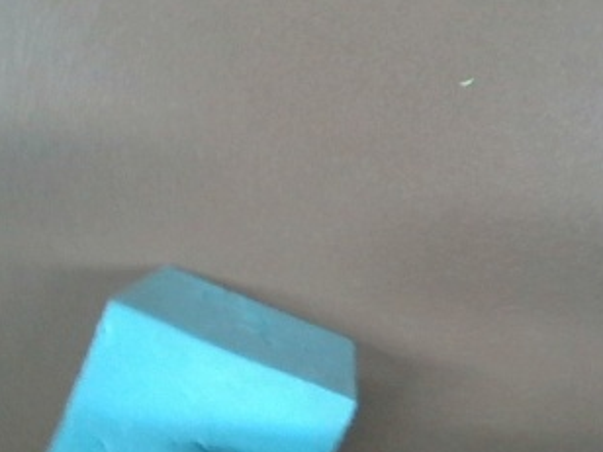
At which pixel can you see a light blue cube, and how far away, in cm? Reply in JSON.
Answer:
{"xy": [202, 437], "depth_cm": 17.8}

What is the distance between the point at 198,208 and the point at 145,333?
0.202ft

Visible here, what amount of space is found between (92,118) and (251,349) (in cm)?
9.0

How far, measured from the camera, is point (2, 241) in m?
0.233

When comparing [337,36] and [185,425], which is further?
[337,36]

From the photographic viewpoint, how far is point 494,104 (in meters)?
0.221

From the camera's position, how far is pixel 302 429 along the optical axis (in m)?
0.176

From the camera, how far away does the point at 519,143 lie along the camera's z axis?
22.2 cm

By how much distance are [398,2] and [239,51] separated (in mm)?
48

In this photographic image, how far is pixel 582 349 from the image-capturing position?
8.95 inches

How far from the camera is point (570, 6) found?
0.217 metres

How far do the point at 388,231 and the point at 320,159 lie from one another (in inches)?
1.17

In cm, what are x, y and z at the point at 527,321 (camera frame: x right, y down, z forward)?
(6.9, 2.9, 22.7)

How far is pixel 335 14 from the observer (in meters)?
0.221

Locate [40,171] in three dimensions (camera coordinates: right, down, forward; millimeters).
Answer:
(-77, -16, 230)

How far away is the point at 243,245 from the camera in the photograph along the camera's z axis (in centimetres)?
22.9
